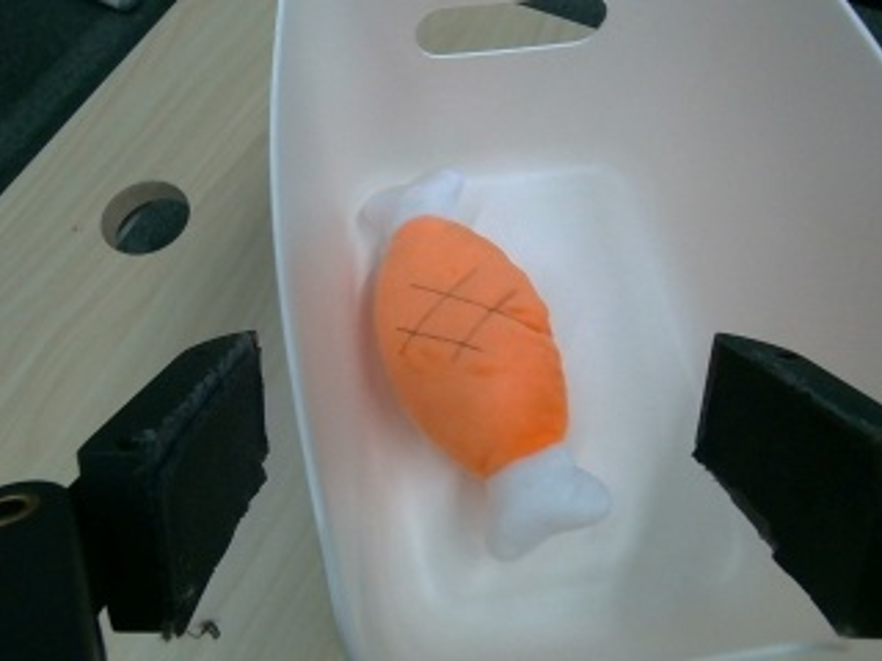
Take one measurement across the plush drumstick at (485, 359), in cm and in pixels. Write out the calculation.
Actual size ≈ 6.9 cm
Edges: (398, 398), (549, 331)
Size in pixels = √((549 − 398)² + (398 − 331)²) = 165 px
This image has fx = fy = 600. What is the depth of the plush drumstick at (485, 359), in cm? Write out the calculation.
Depth = focal length × actual size / size in pixels = 600 × 6.9 / 165 = 25.1 cm
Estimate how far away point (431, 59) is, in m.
0.275
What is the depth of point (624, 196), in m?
0.327
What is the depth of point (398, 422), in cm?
28.3
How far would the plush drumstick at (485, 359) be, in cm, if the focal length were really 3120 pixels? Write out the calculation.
Depth = focal length × actual size / size in pixels = 3120 × 6.9 / 165 = 130.5 cm
